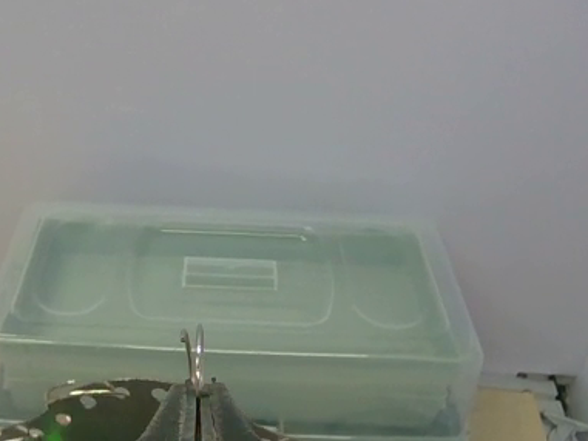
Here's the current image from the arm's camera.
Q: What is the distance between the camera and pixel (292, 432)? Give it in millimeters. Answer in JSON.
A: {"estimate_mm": 572}
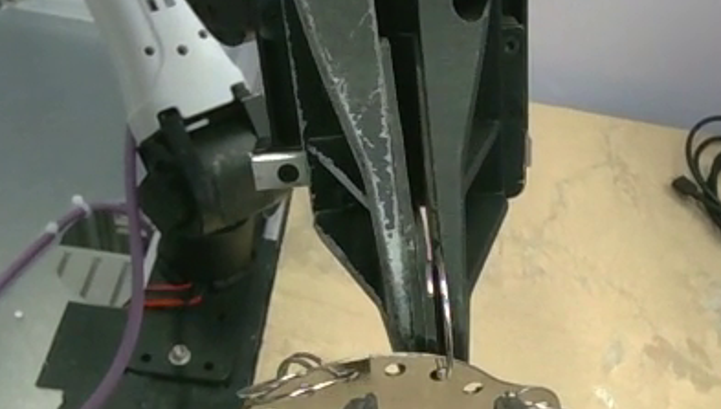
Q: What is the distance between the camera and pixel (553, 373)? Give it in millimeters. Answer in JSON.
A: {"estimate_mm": 566}
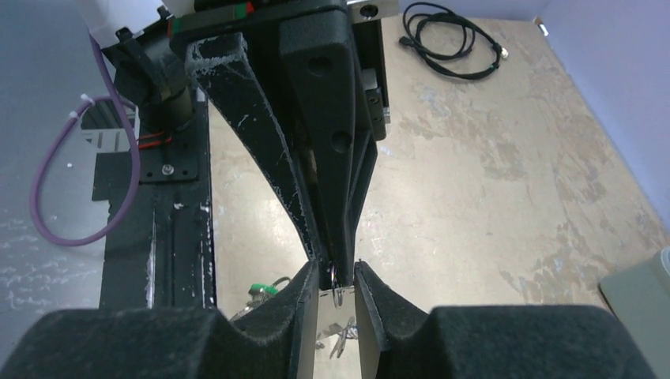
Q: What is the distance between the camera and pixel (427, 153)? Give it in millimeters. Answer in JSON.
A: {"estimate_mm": 531}
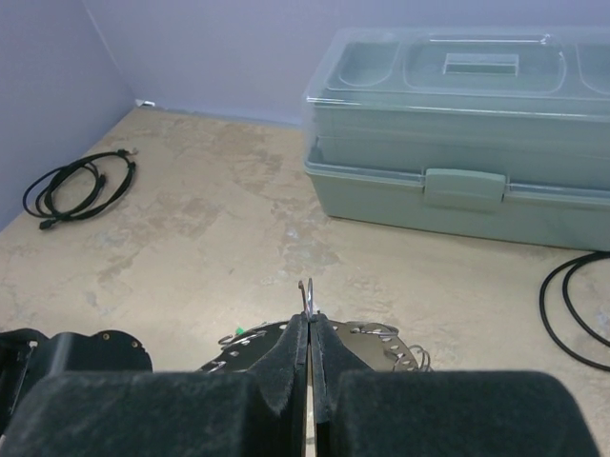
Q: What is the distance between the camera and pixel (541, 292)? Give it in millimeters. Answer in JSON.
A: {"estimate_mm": 500}
